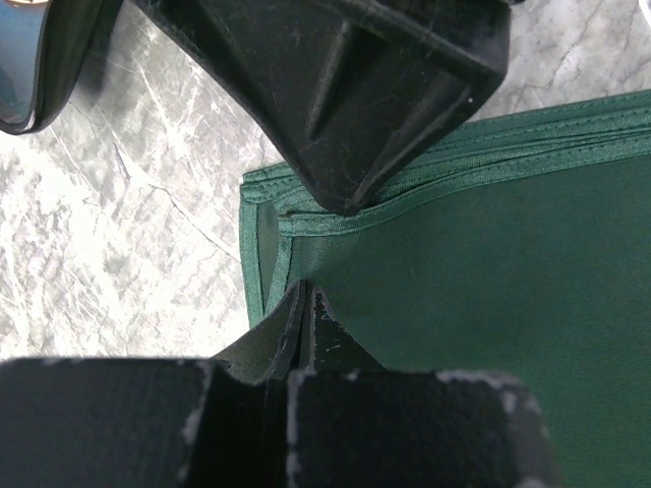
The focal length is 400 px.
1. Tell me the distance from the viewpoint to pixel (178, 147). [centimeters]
roughly 18.8 centimeters
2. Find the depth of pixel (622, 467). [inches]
roughly 6.2 inches
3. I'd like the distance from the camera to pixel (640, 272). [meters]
roughly 0.149 meters
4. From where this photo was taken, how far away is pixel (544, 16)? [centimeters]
roughly 14.7 centimeters
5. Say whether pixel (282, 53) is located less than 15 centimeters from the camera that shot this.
yes
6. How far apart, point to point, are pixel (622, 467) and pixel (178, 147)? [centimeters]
roughly 23.2 centimeters
